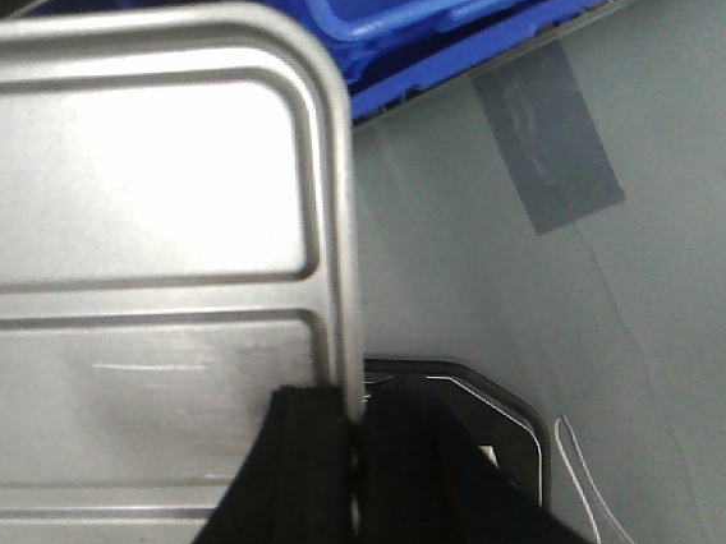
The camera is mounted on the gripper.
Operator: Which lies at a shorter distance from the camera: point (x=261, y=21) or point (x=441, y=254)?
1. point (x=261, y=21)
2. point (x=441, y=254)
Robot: 1.
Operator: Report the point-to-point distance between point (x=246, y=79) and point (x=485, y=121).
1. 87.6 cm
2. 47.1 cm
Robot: 1.
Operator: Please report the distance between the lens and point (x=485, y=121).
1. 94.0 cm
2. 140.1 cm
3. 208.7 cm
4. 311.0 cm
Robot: 1.
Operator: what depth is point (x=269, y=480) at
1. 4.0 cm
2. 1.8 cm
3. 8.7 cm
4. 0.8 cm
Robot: 3.
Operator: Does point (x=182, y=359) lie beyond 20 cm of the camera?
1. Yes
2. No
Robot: 2.
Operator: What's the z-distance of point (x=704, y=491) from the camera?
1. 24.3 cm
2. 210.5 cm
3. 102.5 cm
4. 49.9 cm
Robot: 3.
